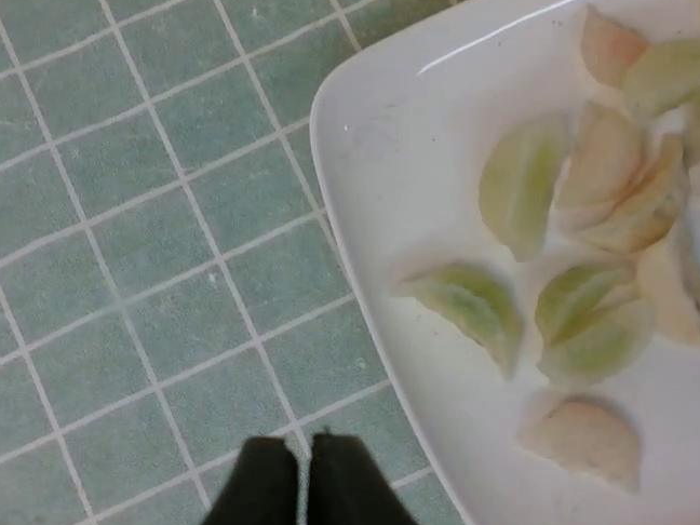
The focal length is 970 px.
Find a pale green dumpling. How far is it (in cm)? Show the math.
Position in the image: (459, 290)
Opposite edges: (432, 270), (520, 343)
Size in pixels = √((520 - 432)² + (343 - 270)²) = 114 px
Real size ≈ 4.5 cm
Distance = focal length · real size / size in pixels = 970 · 4.5 / 114 = 38.3 cm
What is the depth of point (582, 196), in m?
0.391
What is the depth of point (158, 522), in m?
0.401
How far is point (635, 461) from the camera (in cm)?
38.0
